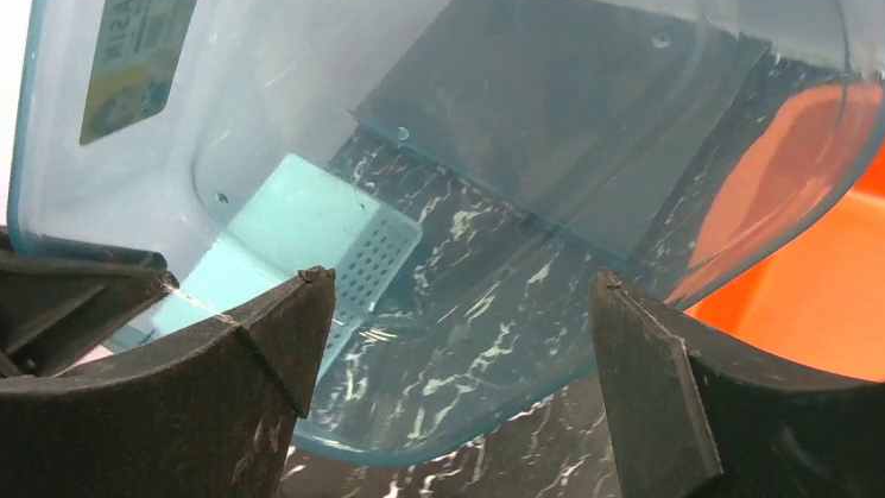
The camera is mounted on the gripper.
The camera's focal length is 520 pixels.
> Measure how far the orange container near <863, 302> is from the gripper's fingertips.
A) 769 mm
B) 2384 mm
C) 437 mm
D) 1354 mm
C) 437 mm
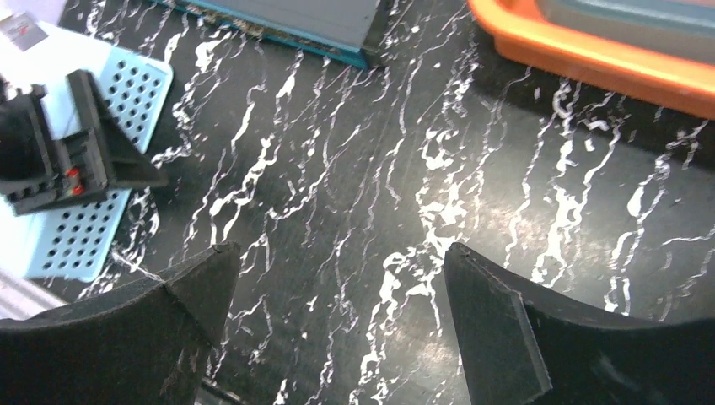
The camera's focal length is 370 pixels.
> Measure how far the label near <21, 29> is from the gripper's fingertips.
A) 344 mm
B) 187 mm
A) 344 mm
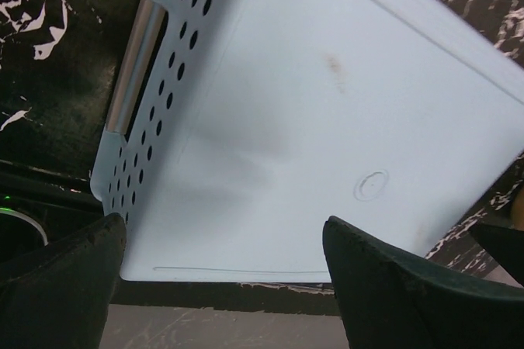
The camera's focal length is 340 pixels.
> Measure how far the basket near <331, 103> is from the gripper's fingertips.
A) 76 mm
B) 36 mm
A) 76 mm
